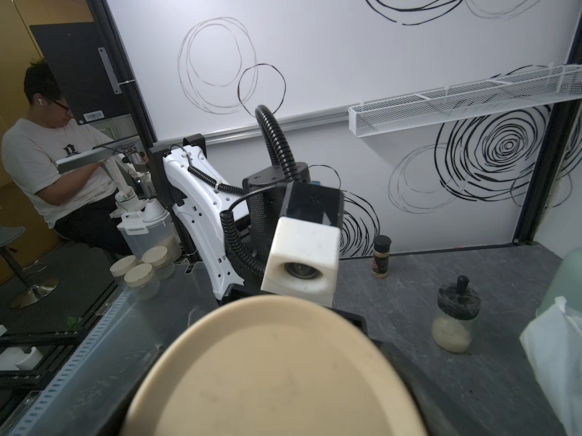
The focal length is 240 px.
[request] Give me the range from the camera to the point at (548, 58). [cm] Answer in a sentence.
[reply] The point at (548, 58) has a depth from the camera of 57.7 cm.
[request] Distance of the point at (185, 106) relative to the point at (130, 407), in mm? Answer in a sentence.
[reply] In the real scene, the point at (130, 407) and the point at (185, 106) are separated by 693 mm, point to point.
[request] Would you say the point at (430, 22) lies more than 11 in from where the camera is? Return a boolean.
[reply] True
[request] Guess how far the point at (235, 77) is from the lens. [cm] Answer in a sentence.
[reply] The camera is separated from the point at (235, 77) by 59.8 cm.
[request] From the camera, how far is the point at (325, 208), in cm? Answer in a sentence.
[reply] In camera coordinates, the point at (325, 208) has a depth of 12.2 cm.
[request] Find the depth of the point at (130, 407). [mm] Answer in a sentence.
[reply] The point at (130, 407) has a depth from the camera of 66 mm.
